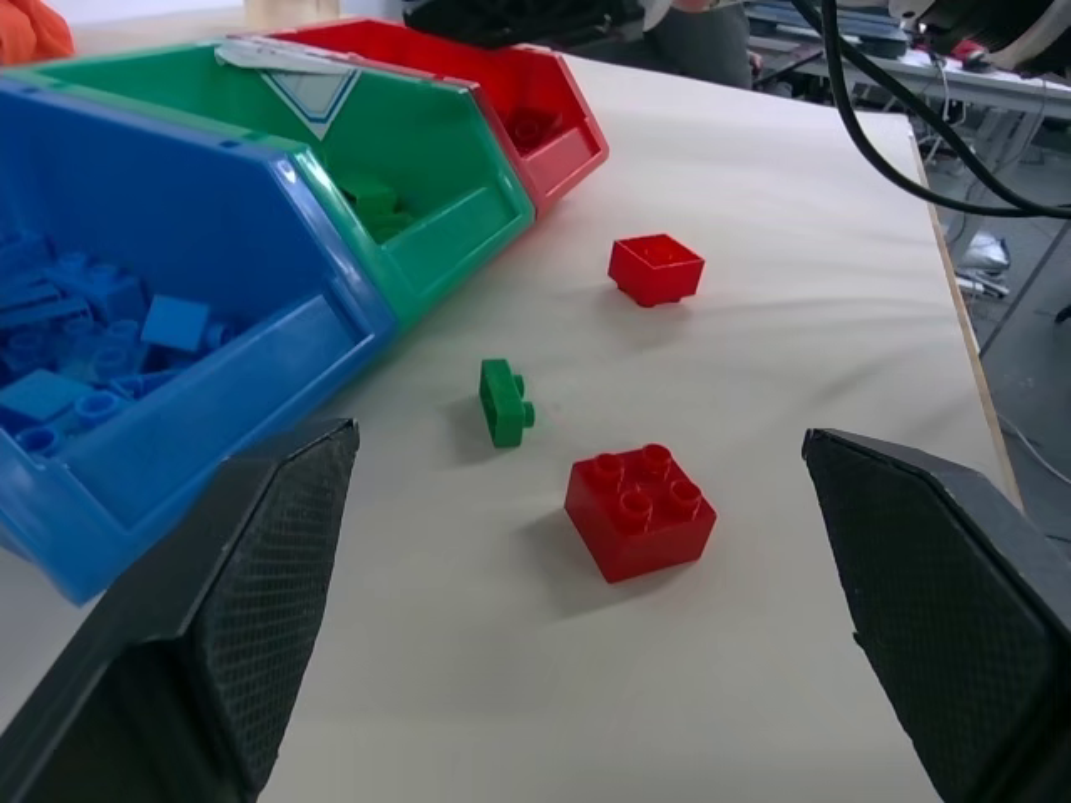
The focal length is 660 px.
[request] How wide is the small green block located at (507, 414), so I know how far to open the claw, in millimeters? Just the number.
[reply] 14
